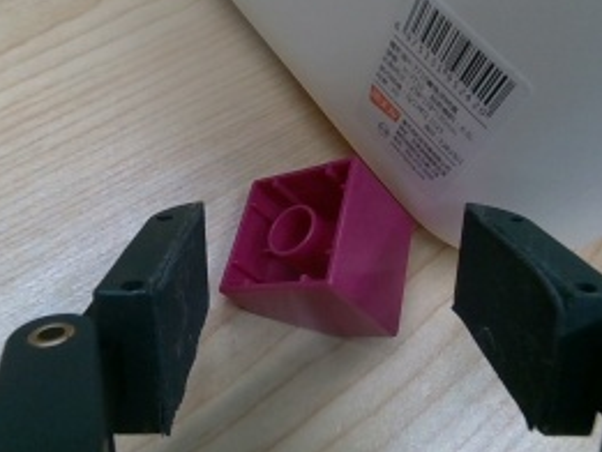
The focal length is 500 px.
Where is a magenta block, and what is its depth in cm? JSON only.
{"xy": [303, 220], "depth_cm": 11.6}
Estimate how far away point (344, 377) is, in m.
0.120
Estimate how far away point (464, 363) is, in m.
0.127
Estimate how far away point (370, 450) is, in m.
0.114
